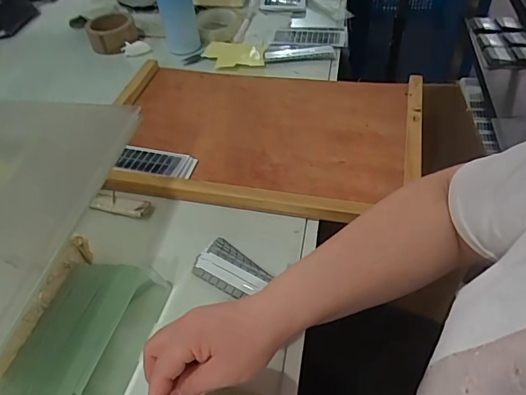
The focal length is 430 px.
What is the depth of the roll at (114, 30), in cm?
85.8
